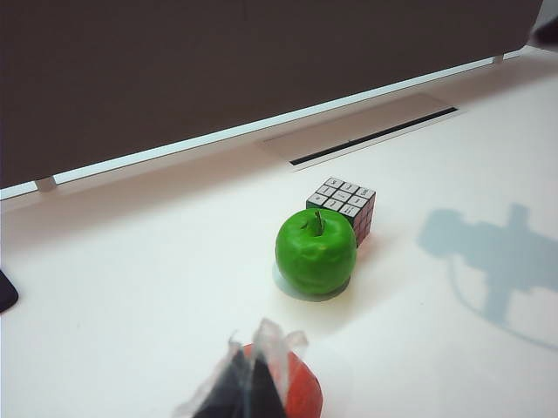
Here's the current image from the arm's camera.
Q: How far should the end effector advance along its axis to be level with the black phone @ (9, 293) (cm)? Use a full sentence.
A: The approach depth from the fingertips to the black phone @ (9, 293) is about 23.0 cm.
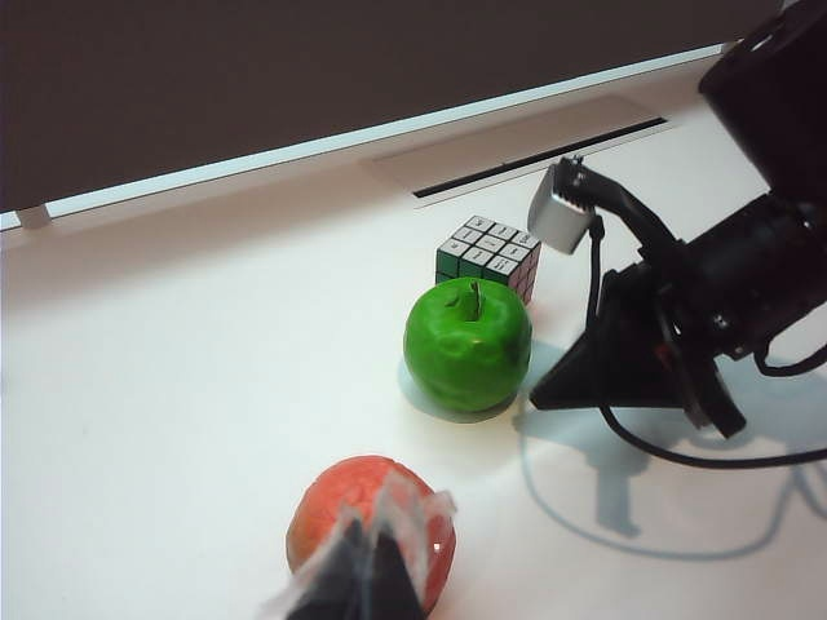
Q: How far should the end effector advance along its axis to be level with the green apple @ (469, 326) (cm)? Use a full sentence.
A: The approach depth from the fingertips to the green apple @ (469, 326) is about 22.8 cm.
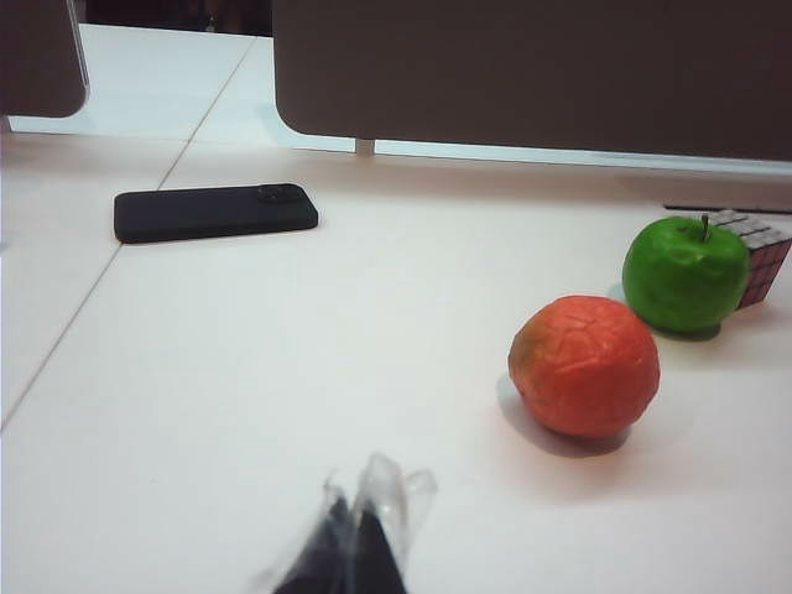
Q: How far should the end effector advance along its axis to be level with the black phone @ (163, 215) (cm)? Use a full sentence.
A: The approach depth from the fingertips to the black phone @ (163, 215) is about 37.3 cm.
